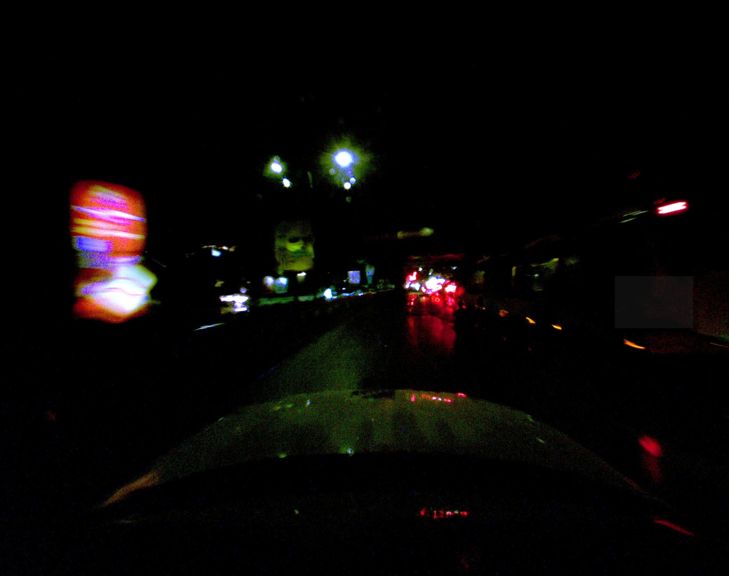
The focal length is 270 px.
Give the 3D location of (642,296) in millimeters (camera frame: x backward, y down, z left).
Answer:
(-4792, 165, -4788)

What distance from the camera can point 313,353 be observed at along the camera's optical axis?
6565 mm

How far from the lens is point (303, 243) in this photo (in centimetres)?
1560

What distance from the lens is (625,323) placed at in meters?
5.10

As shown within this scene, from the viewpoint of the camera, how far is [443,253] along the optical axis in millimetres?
31396

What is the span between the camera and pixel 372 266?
29567 millimetres

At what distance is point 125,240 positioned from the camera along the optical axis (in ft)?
23.1

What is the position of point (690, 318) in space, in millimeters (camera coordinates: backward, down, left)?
(-4295, 504, -5054)

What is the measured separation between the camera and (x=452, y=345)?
7296 mm

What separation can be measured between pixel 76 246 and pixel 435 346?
30.3 ft

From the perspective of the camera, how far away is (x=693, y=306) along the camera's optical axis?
4.30m

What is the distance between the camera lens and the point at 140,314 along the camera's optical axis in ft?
23.8

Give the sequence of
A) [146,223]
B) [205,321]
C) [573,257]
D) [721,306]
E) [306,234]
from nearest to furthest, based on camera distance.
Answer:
[721,306] < [573,257] < [146,223] < [205,321] < [306,234]

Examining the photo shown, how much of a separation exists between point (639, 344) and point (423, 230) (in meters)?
26.4

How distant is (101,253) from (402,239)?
27.0 m

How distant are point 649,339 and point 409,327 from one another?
682cm

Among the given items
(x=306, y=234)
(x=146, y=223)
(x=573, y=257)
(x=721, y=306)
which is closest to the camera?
(x=721, y=306)

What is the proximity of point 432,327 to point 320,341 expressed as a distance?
4624 millimetres

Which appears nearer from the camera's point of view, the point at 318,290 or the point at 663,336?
the point at 663,336

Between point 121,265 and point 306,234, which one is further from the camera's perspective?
point 306,234

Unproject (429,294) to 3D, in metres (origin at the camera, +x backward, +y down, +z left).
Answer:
(-38.72, 1.12, -8.43)

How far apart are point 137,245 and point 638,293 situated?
11.2 metres

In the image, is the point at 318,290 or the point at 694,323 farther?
the point at 318,290
